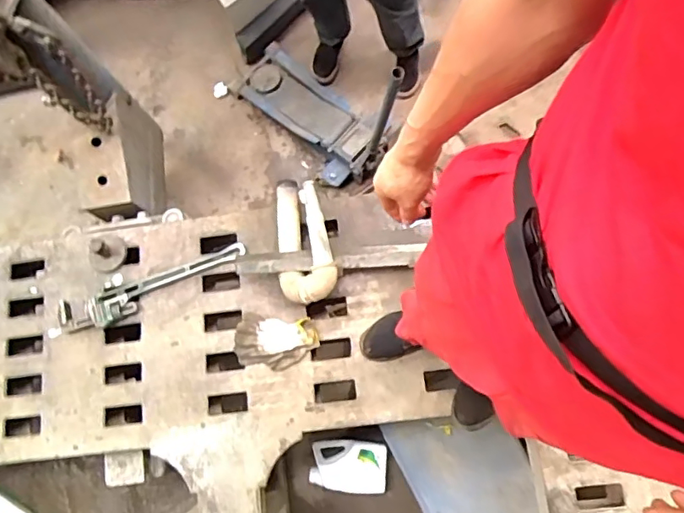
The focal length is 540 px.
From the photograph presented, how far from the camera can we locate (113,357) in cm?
146.9

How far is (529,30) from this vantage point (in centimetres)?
40.4

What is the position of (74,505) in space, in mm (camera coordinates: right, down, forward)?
(-911, 851, 1851)

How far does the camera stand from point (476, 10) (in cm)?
41.5

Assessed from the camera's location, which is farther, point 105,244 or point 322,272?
point 105,244

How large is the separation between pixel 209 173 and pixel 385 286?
1.004 m

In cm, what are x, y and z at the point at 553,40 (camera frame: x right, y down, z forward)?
(15.8, -16.1, 40.6)

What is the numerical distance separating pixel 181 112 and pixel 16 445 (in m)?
1.322

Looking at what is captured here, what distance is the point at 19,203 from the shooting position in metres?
2.038

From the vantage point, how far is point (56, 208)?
2.106 meters

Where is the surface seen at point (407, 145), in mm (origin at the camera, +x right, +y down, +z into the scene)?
(70, -119, 582)

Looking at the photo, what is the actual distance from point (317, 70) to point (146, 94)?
0.690 m

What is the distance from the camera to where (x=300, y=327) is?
55.29 inches

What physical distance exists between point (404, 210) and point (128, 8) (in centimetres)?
211.1

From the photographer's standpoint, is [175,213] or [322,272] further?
[175,213]

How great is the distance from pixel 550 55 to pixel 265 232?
118.0 cm

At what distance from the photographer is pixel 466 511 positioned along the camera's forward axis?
170.3cm

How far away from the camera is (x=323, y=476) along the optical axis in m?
1.796

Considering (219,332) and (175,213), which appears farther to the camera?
(175,213)

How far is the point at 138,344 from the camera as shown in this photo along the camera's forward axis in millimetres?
1468

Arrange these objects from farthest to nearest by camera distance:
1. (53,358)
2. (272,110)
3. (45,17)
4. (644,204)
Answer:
1. (272,110)
2. (53,358)
3. (45,17)
4. (644,204)

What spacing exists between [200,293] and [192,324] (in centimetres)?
8.9

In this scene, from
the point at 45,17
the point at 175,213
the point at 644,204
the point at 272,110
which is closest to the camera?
the point at 644,204
